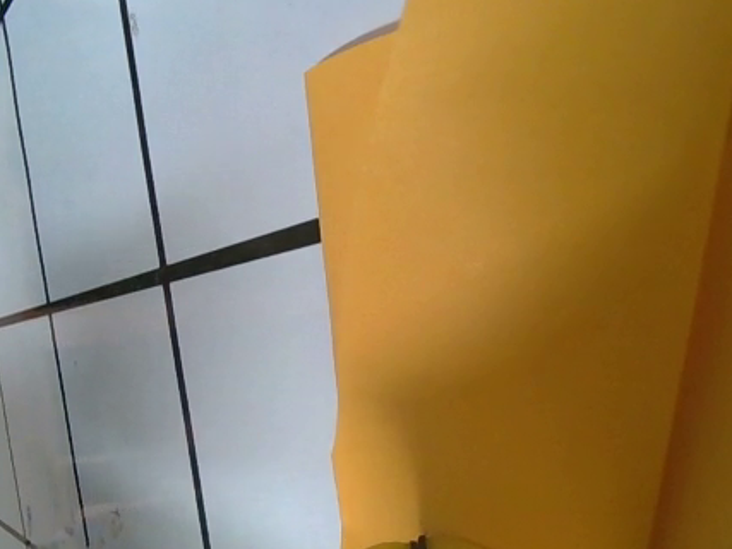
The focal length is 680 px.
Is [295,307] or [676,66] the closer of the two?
[676,66]

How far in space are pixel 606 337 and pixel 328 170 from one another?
5.2 centimetres

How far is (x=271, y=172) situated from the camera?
4.72 inches

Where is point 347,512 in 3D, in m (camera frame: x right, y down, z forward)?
(-0.003, 0.039, 0.109)

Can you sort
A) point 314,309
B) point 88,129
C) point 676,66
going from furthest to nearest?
1. point 88,129
2. point 314,309
3. point 676,66

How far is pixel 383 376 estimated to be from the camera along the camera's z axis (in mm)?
98

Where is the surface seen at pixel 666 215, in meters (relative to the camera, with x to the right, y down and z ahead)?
(0.029, -0.006, 0.065)

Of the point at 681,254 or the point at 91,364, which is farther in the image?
the point at 91,364

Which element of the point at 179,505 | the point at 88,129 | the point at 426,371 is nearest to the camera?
the point at 426,371

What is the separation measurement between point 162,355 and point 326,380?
68 millimetres

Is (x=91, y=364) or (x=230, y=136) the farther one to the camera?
(x=91, y=364)

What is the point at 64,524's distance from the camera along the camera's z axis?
0.254 meters

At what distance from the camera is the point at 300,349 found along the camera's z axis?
118 millimetres

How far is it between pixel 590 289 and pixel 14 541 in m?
0.350

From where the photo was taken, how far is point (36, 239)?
0.238 metres

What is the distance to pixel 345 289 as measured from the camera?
0.336 feet

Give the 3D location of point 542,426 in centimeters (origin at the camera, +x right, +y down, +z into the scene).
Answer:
(2.1, 1.8, 7.8)

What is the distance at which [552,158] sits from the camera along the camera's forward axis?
7.4 centimetres

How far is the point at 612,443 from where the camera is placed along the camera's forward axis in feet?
0.236

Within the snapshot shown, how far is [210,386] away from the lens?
0.481ft

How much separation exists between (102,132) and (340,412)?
113 mm

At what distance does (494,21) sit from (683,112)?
24 mm
